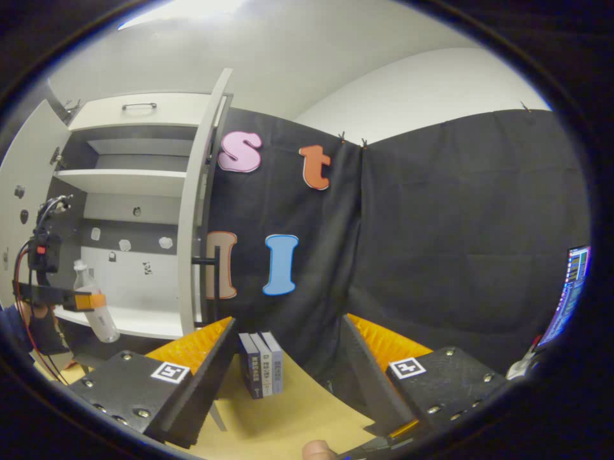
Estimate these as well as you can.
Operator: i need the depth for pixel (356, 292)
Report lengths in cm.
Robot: about 88.5 cm
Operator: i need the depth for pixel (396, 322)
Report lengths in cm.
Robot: about 68.1 cm
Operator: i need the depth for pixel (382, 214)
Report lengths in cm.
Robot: about 87.2 cm
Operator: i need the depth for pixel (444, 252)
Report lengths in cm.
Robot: about 60.3 cm
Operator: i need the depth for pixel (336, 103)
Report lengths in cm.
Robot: about 150.1 cm
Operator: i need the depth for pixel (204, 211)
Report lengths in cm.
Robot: about 38.5 cm
